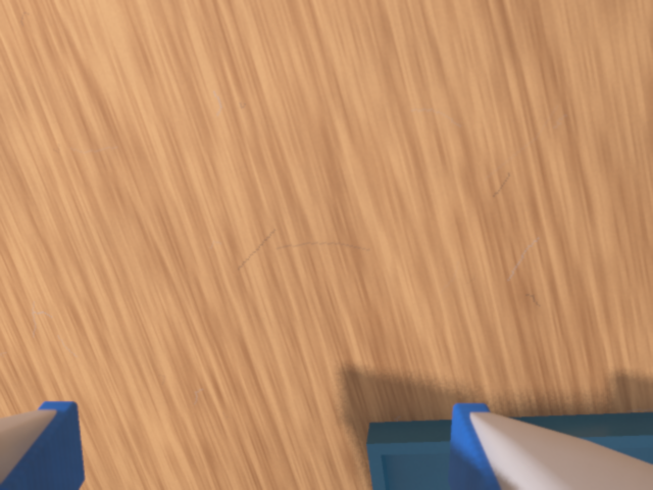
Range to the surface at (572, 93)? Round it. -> 16 cm
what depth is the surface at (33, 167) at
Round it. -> 19 cm
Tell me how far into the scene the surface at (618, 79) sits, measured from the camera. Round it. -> 16 cm
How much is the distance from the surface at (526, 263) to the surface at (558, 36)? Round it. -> 6 cm
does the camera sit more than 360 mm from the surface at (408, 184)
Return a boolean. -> false
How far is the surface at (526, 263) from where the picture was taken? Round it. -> 17 cm
